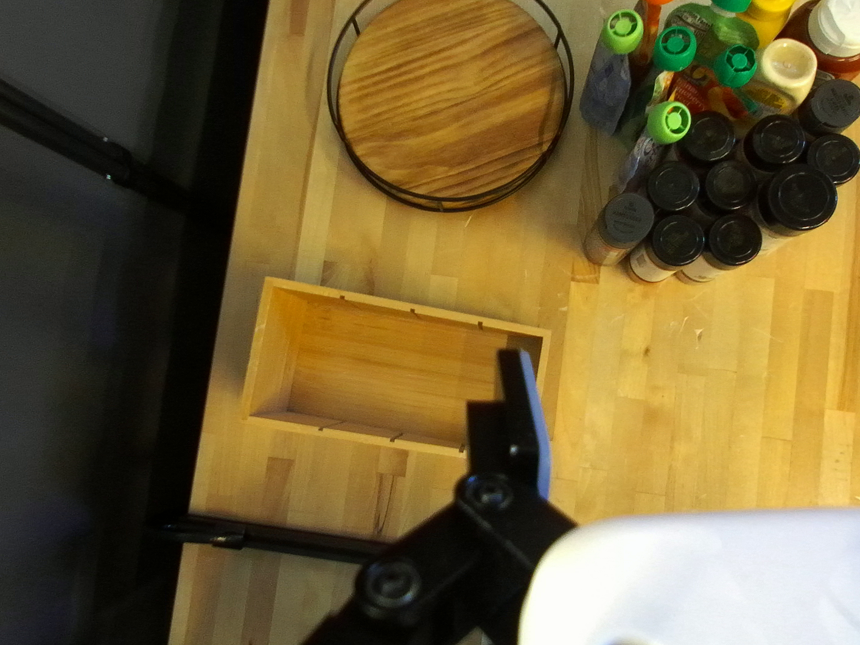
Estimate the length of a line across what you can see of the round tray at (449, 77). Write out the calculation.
True span ≈ 24.9 cm
Opposite edges: (327, 99), (571, 99)
Span in pixels = 571 - 327 = 244 px
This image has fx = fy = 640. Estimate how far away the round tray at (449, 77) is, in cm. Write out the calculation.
Distance = focal length · true span / span in pixels = 640 · 24.9 / 244 = 65.3 cm
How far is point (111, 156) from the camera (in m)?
0.702
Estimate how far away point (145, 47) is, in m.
0.754
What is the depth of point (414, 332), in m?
0.639
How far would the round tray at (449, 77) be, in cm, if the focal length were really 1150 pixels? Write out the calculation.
Distance = focal length · true span / span in pixels = 1150 · 24.9 / 244 = 117.4 cm
